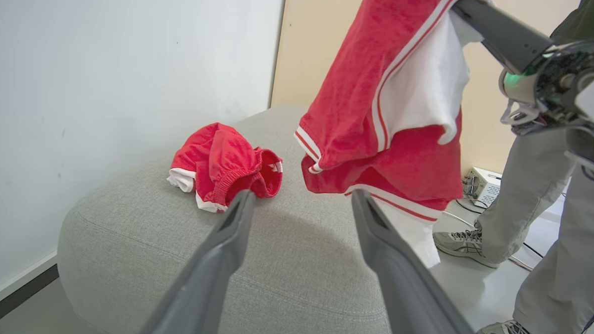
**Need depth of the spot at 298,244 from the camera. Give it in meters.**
0.351 m.

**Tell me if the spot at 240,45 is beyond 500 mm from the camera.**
Yes.

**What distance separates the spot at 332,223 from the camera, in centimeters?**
39.9 cm.

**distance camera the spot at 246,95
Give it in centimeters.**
128.8 cm.

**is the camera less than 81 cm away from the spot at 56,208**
Yes.

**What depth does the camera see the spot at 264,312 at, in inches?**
11.6 in.

